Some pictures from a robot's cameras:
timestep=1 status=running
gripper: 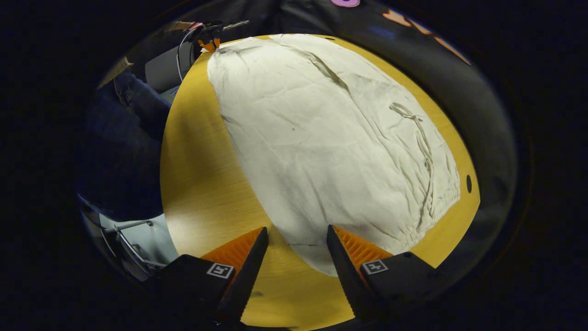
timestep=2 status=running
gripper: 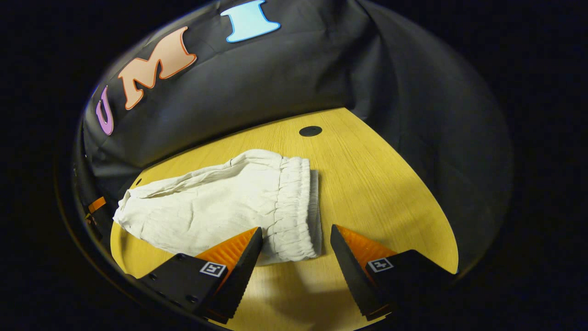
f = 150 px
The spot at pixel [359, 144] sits 29.2 centimeters from the camera.
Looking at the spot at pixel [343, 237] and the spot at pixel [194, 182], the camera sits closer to the spot at pixel [343, 237].
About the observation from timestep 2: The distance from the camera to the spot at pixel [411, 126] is 39.2 centimeters.
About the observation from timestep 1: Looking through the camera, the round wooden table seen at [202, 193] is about 16.9 centimeters away.
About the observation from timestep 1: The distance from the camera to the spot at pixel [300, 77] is 24.1 centimeters.
